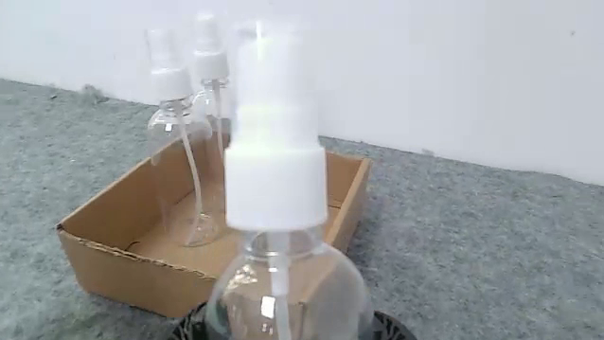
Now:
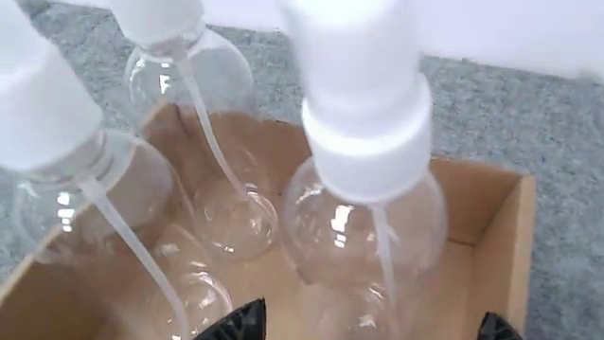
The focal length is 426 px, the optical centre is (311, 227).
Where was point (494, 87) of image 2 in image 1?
[376, 154]
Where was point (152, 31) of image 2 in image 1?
[211, 78]
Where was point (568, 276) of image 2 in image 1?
[401, 226]
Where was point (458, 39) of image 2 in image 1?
[357, 130]
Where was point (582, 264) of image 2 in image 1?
[409, 223]
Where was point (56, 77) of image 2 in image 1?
[186, 77]
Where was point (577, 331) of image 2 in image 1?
[402, 245]
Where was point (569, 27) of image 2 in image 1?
[413, 125]
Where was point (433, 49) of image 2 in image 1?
[344, 136]
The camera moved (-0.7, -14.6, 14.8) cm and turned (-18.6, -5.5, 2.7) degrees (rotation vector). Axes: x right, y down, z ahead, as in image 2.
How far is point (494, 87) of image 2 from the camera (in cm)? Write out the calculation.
Same point in image 1: (376, 154)
Lens distortion: small
Corrected for the turn = (376, 154) rotated by (18.6, 5.5, -2.7) degrees = (422, -11)
Parallax in y = -11 - 87 = -98 px
Pixels from centre = -11 - 227 = -238 px
Depth = (focal length * move down - pixels from centre * move ahead) / parallax = (426 * (-14.6) - (-238) * 14.8) / (-98) = (-6219.6 - (-3522.4)) / (-98) = -2697.2 / (-98) = 27.5 cm
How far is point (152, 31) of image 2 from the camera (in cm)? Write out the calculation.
Same point in image 1: (211, 78)
Lens distortion: small
Corrected for the turn = (211, 78) rotated by (18.6, 5.5, -2.7) degrees = (227, -94)
Parallax in y = -94 - 31 = -125 px
Pixels from centre = -94 - 227 = -321 px
Depth = (focal length * move down - pixels from centre * move ahead) / parallax = (426 * (-14.6) - (-321) * 14.8) / (-125) = (-6219.6 - (-4750.8)) / (-125) = -1468.8 / (-125) = 11.8 cm
